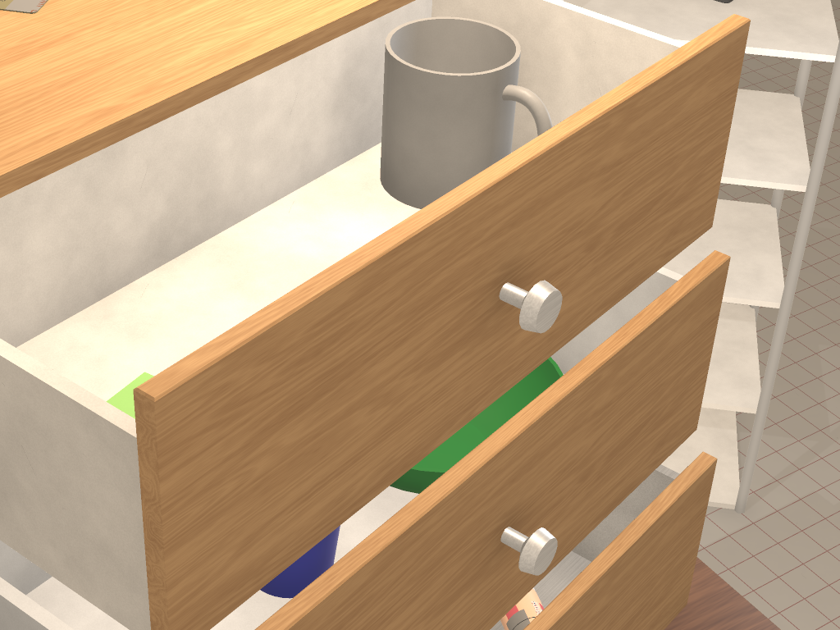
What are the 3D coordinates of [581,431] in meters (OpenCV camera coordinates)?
(0.096, 0.069, 0.919)

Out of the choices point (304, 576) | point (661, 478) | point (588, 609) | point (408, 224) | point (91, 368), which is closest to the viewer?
point (408, 224)

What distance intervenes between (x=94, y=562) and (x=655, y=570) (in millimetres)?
502

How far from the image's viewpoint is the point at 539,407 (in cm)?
86.7

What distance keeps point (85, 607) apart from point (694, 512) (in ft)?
1.430

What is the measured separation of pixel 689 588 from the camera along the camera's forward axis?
3.824ft

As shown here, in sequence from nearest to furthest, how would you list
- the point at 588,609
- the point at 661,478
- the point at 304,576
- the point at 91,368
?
the point at 91,368
the point at 304,576
the point at 588,609
the point at 661,478

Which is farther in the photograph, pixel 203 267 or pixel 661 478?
pixel 661 478

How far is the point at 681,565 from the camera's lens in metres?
1.125

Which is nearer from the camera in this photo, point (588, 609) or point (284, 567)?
point (284, 567)

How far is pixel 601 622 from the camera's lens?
102.8 centimetres

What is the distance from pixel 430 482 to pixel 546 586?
0.259m

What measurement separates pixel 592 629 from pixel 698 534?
0.150m

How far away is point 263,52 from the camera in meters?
0.822

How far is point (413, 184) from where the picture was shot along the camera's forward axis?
3.277 ft

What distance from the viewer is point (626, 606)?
105.8 cm

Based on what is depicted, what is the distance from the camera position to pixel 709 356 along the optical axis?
1.054 meters

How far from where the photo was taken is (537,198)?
791mm

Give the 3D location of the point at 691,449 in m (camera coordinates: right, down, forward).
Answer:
(0.472, 0.235, 2.674)

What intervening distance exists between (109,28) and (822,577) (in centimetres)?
189.1

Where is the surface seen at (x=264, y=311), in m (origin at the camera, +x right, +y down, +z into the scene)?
(-0.066, -0.002, 0.649)

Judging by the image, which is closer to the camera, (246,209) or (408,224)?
(408,224)

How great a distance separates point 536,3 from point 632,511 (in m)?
0.392
